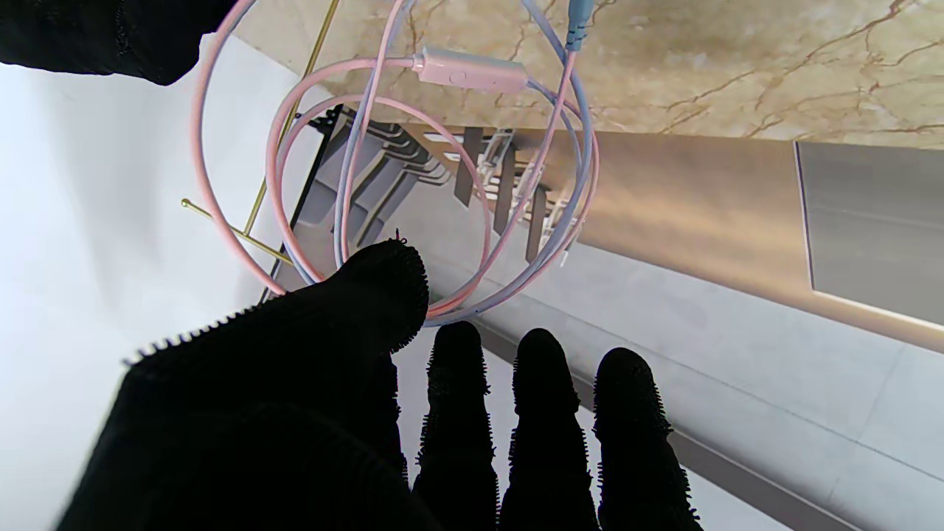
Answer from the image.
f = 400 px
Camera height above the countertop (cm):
20
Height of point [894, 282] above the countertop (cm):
9
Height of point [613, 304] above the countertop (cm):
18
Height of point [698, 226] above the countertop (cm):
8
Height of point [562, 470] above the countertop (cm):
24
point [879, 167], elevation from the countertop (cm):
0
